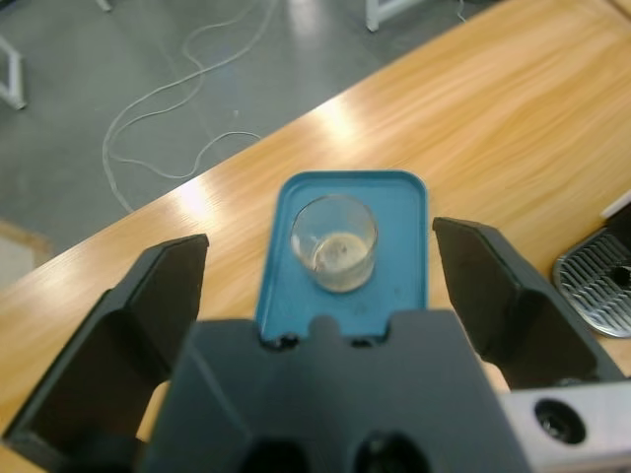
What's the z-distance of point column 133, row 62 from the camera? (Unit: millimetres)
1833

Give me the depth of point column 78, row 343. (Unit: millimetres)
62

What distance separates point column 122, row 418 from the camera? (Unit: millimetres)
70

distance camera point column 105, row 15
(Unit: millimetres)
2138

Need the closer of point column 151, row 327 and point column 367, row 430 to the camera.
point column 367, row 430

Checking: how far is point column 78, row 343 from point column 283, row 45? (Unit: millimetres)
1968

